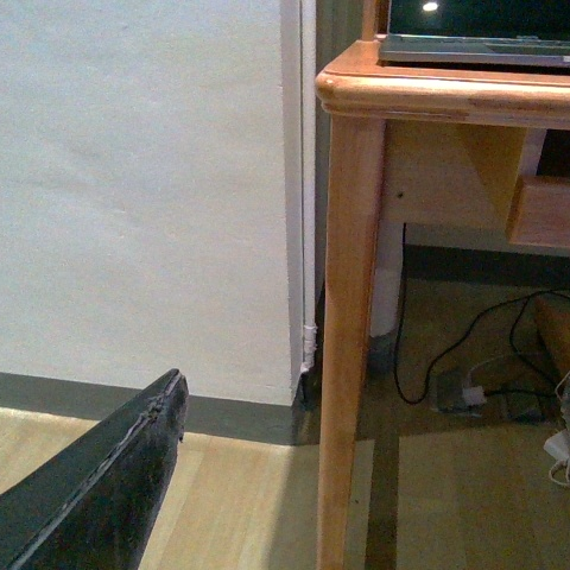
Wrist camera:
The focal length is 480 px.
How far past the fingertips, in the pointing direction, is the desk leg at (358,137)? 0.261 metres
